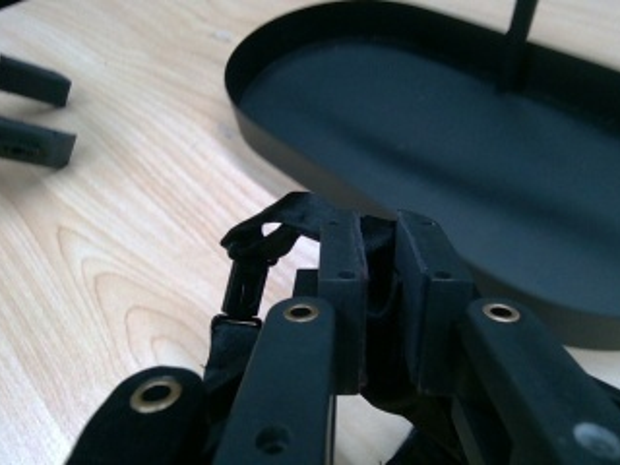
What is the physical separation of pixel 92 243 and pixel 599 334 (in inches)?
9.33

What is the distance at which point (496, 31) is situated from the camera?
0.246m

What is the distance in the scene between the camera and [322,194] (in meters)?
0.218

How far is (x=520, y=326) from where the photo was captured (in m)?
0.064

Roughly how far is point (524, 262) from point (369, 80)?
164 millimetres

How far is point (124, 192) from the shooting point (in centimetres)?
24.9

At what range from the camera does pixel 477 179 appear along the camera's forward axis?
8.58 inches

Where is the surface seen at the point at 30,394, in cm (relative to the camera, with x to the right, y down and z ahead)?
(-11.5, 6.7, 18.2)

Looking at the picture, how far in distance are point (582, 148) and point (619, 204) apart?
0.041 metres

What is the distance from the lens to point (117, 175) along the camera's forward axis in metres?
0.260

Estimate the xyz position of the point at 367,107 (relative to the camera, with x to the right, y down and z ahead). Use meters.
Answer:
(0.037, -0.080, 0.266)

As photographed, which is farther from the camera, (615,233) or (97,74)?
(97,74)

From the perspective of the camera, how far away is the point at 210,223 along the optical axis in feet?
0.741

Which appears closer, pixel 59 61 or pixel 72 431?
pixel 72 431

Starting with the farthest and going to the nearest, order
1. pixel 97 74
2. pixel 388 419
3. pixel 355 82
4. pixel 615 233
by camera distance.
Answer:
pixel 97 74 → pixel 355 82 → pixel 615 233 → pixel 388 419

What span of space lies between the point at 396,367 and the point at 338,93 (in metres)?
0.223

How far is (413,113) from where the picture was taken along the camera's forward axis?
0.842ft

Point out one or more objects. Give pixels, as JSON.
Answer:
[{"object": "black strap", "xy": [252, 256]}]
